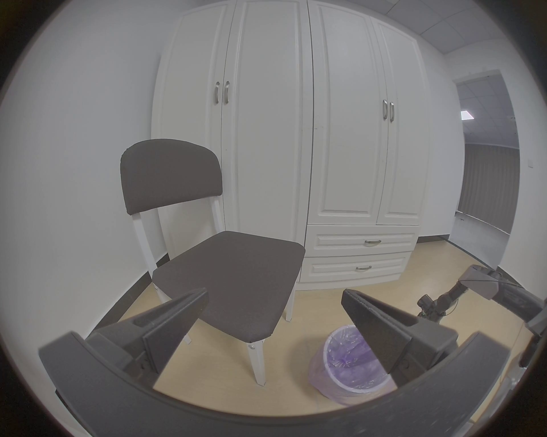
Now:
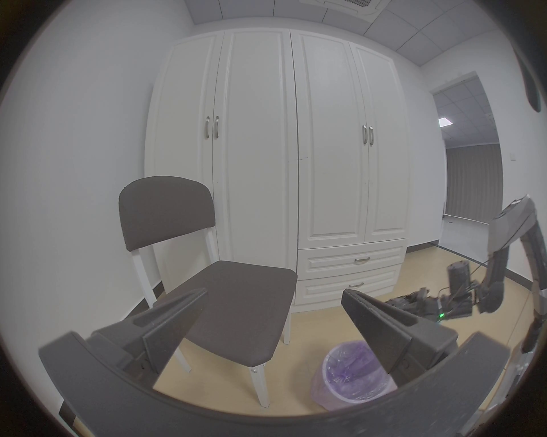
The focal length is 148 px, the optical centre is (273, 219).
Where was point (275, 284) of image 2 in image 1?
[281, 256]
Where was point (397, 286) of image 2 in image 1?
[404, 275]
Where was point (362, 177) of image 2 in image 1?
[380, 155]
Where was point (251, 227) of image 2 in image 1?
[260, 198]
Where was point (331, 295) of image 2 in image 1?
[337, 275]
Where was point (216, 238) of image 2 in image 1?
[222, 208]
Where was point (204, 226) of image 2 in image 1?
[210, 194]
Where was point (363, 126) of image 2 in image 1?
[384, 101]
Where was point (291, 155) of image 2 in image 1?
[306, 124]
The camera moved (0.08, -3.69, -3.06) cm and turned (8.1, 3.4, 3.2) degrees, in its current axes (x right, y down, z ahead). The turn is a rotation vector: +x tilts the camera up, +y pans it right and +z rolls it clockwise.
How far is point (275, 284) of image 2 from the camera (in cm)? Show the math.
Same point in image 1: (281, 256)
Lens distortion: small
Corrected for the turn = (281, 256) rotated by (-8.1, -3.4, -3.2) degrees = (275, 279)
Parallax in y = 279 − 284 = -5 px, too small to triangulate
Depth ≈ 45.6 cm
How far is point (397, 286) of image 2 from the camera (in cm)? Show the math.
Same point in image 1: (404, 275)
Lens distortion: too large to triangulate
Depth ≈ 92.3 cm
